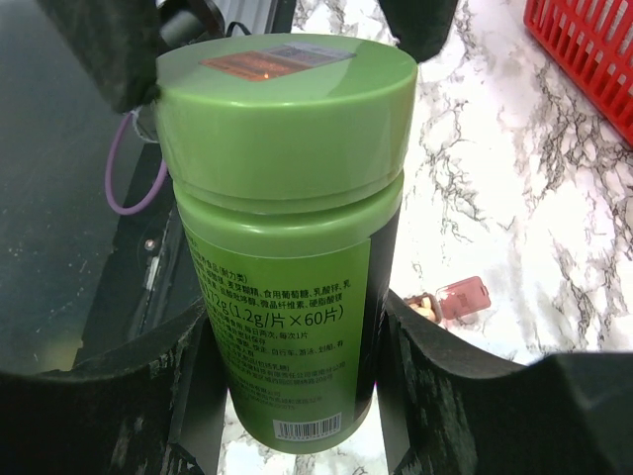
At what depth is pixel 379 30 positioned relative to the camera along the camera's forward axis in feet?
1.631

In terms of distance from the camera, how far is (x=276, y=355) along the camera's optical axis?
0.290ft

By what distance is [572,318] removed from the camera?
0.327 m

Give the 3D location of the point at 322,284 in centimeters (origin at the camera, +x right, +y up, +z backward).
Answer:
(0.1, -0.9, -7.6)

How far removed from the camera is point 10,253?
0.446m

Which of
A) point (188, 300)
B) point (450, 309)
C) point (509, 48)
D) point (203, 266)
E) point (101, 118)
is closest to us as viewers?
point (203, 266)

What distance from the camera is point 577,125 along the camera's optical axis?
0.398 m

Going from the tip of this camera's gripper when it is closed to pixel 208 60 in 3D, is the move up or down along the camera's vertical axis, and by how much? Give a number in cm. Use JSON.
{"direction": "up", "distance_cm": 5.3}

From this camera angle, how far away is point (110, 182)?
0.459 metres

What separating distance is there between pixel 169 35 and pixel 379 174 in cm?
35.7

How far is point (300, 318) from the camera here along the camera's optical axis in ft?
0.265

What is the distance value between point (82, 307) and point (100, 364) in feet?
1.279

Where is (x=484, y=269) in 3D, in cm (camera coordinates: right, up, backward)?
(15.1, -2.8, -35.5)

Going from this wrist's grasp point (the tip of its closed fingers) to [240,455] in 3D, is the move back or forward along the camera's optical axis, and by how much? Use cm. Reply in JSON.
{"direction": "forward", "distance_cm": 17.6}

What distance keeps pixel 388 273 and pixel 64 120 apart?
1.921ft

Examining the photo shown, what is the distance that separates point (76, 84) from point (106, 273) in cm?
31.0

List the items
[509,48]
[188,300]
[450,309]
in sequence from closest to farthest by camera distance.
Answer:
[450,309]
[188,300]
[509,48]

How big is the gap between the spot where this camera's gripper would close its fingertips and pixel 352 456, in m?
0.228

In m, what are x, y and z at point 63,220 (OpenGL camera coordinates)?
(-0.300, 0.023, -0.452)

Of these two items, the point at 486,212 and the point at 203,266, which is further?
the point at 486,212

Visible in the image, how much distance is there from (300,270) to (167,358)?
3.4 cm

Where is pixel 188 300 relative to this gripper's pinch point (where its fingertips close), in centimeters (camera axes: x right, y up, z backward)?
(-12.6, -4.2, -24.2)

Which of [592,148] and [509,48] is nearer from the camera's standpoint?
[592,148]

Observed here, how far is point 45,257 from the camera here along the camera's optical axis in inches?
17.16

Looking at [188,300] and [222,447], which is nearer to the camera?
[222,447]

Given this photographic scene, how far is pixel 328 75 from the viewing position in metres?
0.064

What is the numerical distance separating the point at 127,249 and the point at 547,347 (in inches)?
16.56
